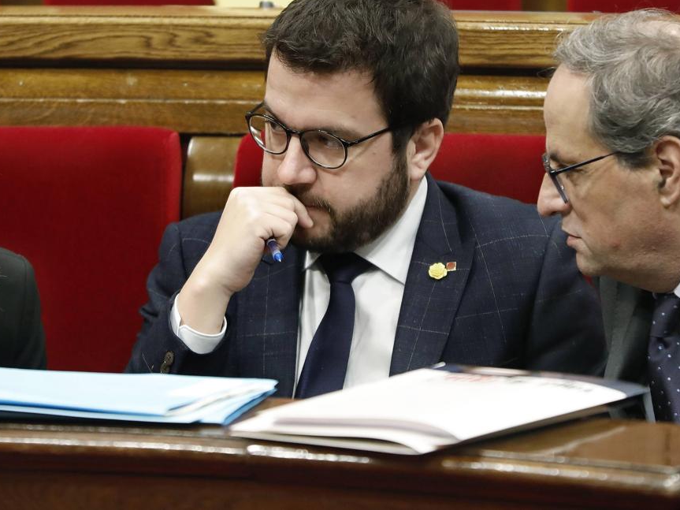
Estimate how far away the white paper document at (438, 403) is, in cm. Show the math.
Edges: (230, 429), (646, 390)
Real span: about 35.6 cm
Span in pixels = sqrt((646 - 230)^2 + (429 - 390)^2) = 418 px
Focal length: about 4030 px
Distance = focal length * real span / span in pixels = 4030 * 35.6 / 418 = 343.2 cm
